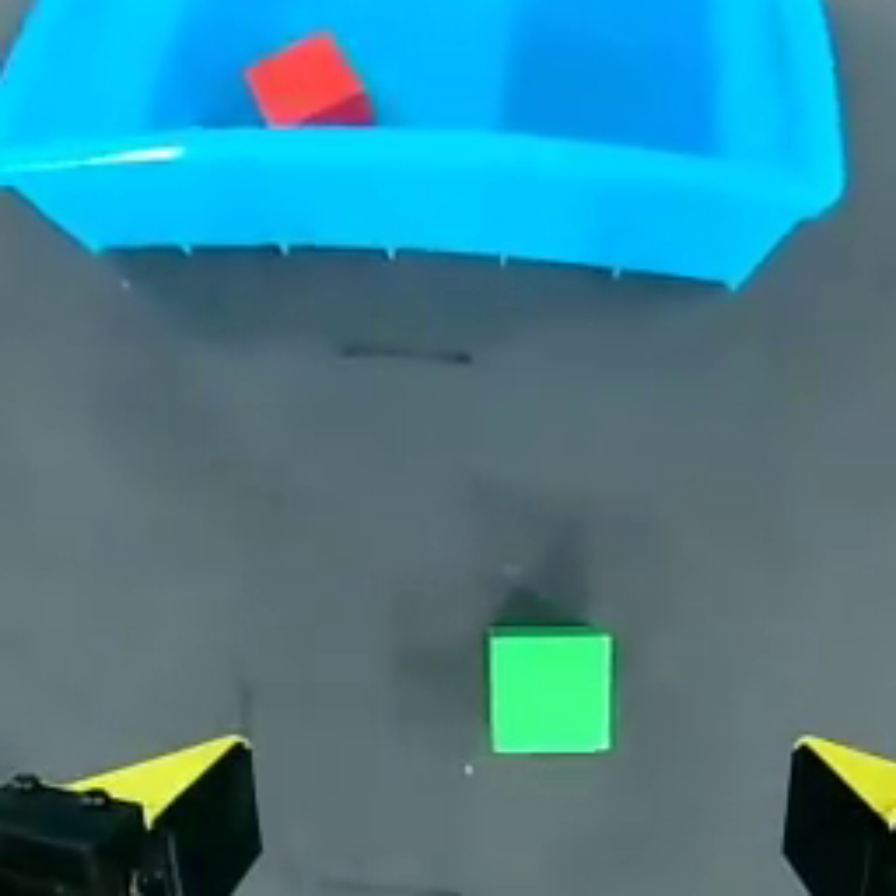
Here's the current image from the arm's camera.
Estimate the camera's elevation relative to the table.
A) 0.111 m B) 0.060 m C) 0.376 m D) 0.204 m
D
